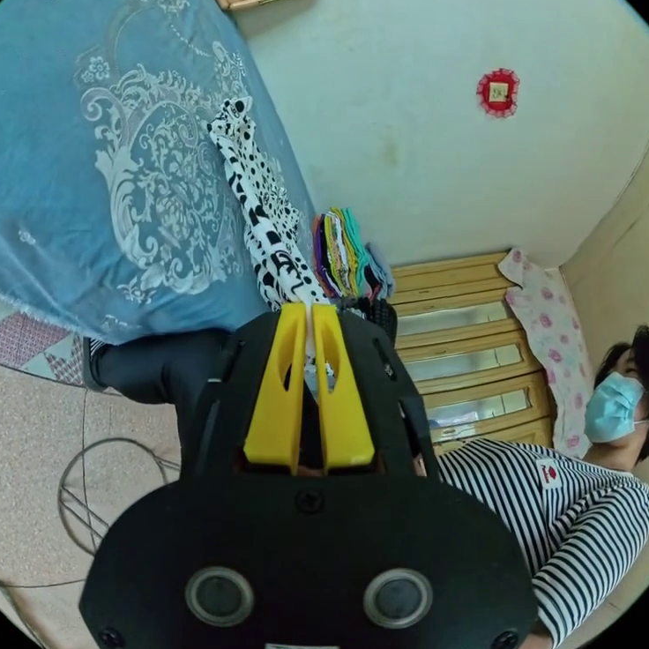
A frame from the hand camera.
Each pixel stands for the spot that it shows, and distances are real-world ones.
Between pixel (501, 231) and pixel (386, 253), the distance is 1.15 meters.
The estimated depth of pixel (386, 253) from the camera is 2.22 meters.
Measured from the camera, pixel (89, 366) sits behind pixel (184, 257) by 0.19 meters.
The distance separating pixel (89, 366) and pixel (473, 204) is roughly 2.41 meters.
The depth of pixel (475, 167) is 1.27 meters.
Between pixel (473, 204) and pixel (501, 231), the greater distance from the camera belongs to pixel (501, 231).
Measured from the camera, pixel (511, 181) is 1.34 meters away.
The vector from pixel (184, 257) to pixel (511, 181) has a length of 2.12 meters.
